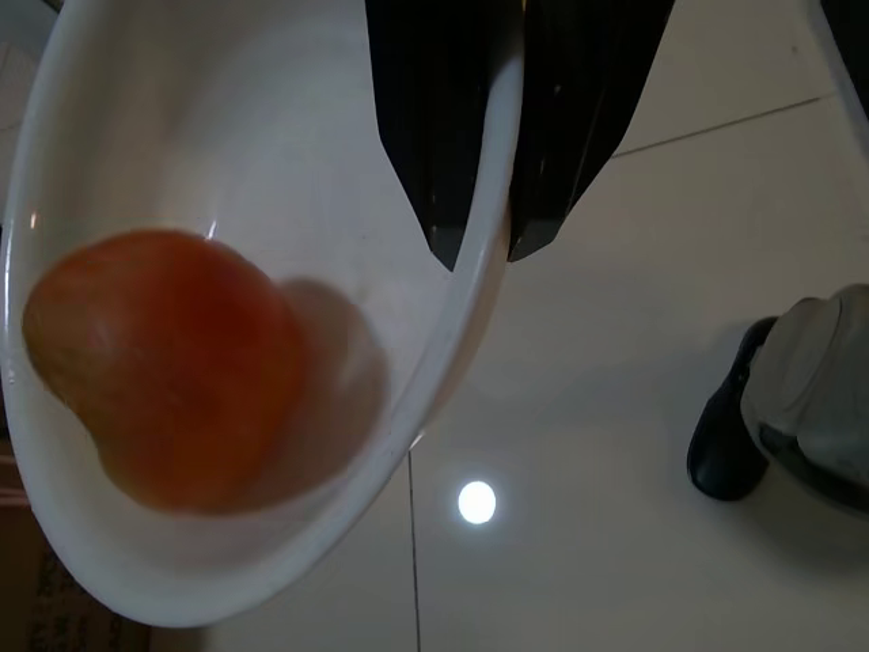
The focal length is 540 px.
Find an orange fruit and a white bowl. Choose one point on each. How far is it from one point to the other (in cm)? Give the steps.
Orange fruit: at (162, 367), depth ≈ 11.0 cm
White bowl: at (406, 433), depth ≈ 7.2 cm
Offset across the image ≈ 5.2 cm
Depth offset = 11.0 - 7.2 = 3.8 cm
Distance = √(offset across the image² + depth offset²) = √(5.2² + 3.8²) = 6.4 cm
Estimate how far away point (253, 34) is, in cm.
14.9
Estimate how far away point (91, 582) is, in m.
0.109
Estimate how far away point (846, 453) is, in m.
0.254
